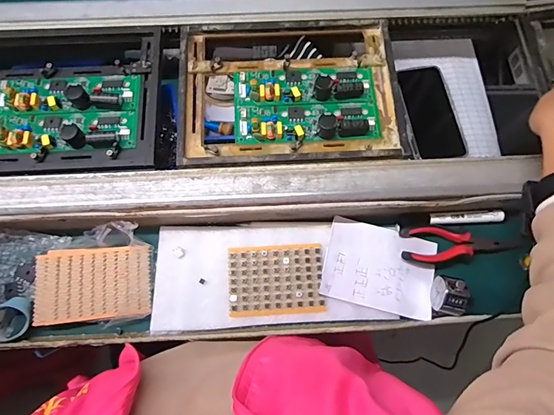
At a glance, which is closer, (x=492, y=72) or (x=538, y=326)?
(x=538, y=326)

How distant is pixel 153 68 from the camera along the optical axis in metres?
0.515

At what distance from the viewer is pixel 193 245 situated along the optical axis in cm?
48.6

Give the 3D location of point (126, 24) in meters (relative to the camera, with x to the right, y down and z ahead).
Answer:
(-0.218, -0.267, 0.536)

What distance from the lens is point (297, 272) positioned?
1.576 feet

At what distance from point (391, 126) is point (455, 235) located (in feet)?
0.552

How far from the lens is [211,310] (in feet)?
1.530

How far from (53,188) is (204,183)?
186 millimetres

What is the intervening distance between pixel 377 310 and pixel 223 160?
0.274m

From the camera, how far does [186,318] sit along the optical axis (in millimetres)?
465

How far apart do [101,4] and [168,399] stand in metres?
0.545

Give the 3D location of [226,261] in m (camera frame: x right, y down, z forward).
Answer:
(-0.066, 0.070, 0.482)

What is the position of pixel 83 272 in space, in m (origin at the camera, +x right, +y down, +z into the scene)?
(-0.250, 0.084, 0.476)

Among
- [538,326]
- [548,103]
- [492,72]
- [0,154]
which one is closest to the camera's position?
[538,326]

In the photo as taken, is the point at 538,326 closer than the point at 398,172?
Yes

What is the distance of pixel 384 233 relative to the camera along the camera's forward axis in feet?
1.616

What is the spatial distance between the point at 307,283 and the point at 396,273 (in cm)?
11.7

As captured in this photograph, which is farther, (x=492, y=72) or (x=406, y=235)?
(x=492, y=72)

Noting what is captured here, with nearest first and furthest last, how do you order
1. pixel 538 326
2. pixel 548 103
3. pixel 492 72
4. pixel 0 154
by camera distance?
pixel 538 326, pixel 548 103, pixel 0 154, pixel 492 72

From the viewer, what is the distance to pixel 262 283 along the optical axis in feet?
1.566

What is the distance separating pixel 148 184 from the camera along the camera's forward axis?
45.5 cm

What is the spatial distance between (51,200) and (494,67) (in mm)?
1420

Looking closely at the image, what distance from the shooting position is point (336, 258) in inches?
18.96
